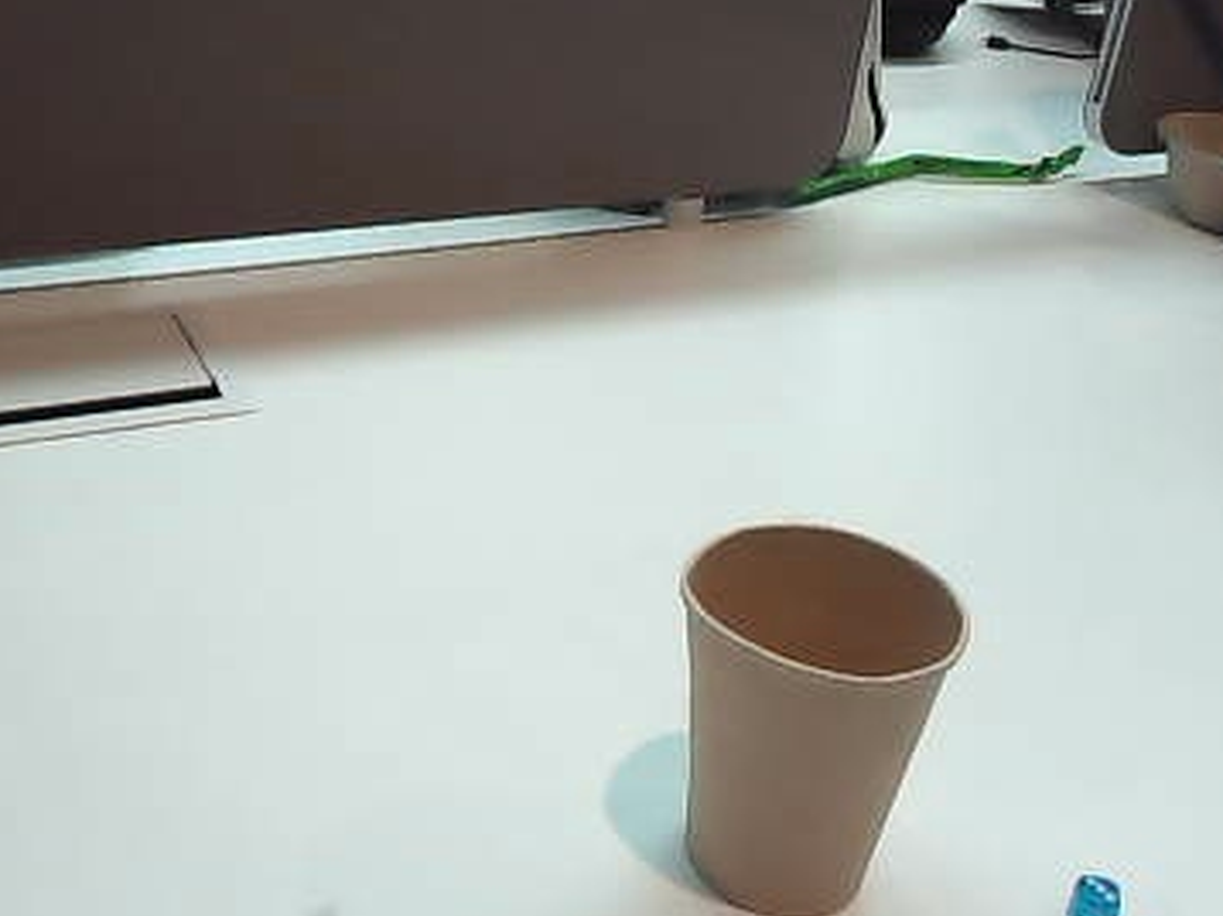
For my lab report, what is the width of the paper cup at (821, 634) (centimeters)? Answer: Approx. 6.2 centimeters.
